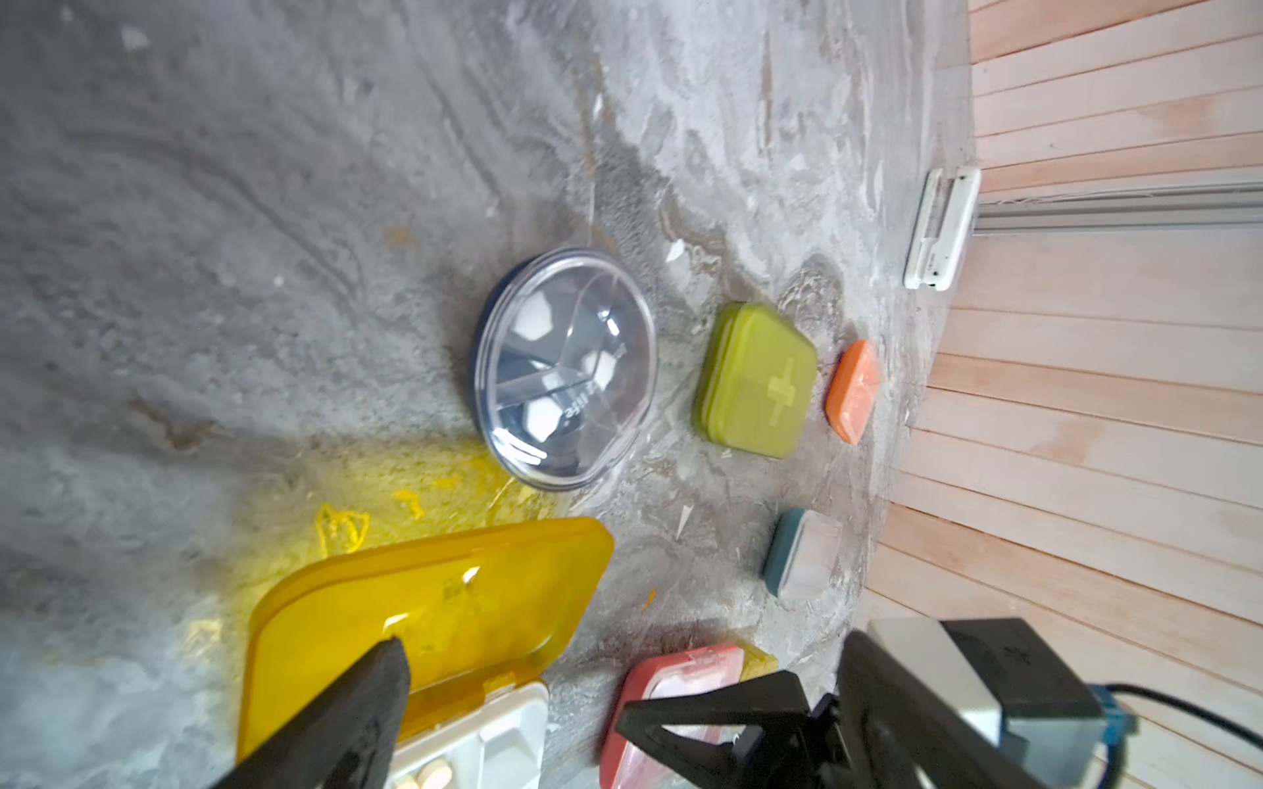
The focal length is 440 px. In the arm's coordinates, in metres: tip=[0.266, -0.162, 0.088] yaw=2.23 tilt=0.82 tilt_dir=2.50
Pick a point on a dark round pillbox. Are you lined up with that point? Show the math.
Dark round pillbox: pixel (563, 370)
Where the gripper would land, going straight down: (472, 535)
Error right in the picture: about 0.036 m
Error up in the picture: about 0.044 m
Picture right, in the arm's axes = (cos(yaw), sin(yaw)) = (cos(2.23), sin(2.23)) = (-0.612, 0.790)
Picture up, in the arm's axes = (-sin(yaw), cos(yaw)) = (-0.790, -0.612)
Move = error right * picture right + error up * picture up = 0.036 * (-0.612, 0.790) + 0.044 * (-0.790, -0.612) = (-0.057, 0.002) m
Target = tip + move = (0.266, -0.162) + (-0.057, 0.002) = (0.209, -0.160) m
Distance to move = sqrt((-0.057)^2 + 0.002^2) = 0.057 m
Lined up (within 0.02 m)? 0.057 >= 0.02, so no
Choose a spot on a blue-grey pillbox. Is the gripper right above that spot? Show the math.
Blue-grey pillbox: pixel (804, 555)
Where the gripper would land, going straight down: (472, 535)
Error right in the picture: about 0.250 m
Error up in the picture: about -0.120 m
Picture right, in the arm's axes = (cos(yaw), sin(yaw)) = (cos(2.23), sin(2.23)) = (-0.612, 0.790)
Picture up, in the arm's axes = (-sin(yaw), cos(yaw)) = (-0.790, -0.612)
Move = error right * picture right + error up * picture up = 0.250 * (-0.612, 0.790) + (-0.120) * (-0.790, -0.612) = (-0.058, 0.271) m
Target = tip + move = (0.266, -0.162) + (-0.058, 0.271) = (0.208, 0.109) m
Distance to move = sqrt((-0.058)^2 + 0.271^2) = 0.277 m
Lined up (within 0.02 m)? 0.277 >= 0.02, so no
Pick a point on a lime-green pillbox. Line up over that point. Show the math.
Lime-green pillbox: pixel (756, 383)
Where the gripper would land, going straight down: (472, 535)
Error right in the picture: about 0.148 m
Error up in the picture: about 0.022 m
Picture right, in the arm's axes = (cos(yaw), sin(yaw)) = (cos(2.23), sin(2.23)) = (-0.612, 0.790)
Picture up, in the arm's axes = (-sin(yaw), cos(yaw)) = (-0.790, -0.612)
Move = error right * picture right + error up * picture up = 0.148 * (-0.612, 0.790) + 0.022 * (-0.790, -0.612) = (-0.108, 0.103) m
Target = tip + move = (0.266, -0.162) + (-0.108, 0.103) = (0.158, -0.059) m
Distance to move = sqrt((-0.108)^2 + 0.103^2) = 0.149 m
Already lined up (within 0.02 m)? 0.149 >= 0.02, so no
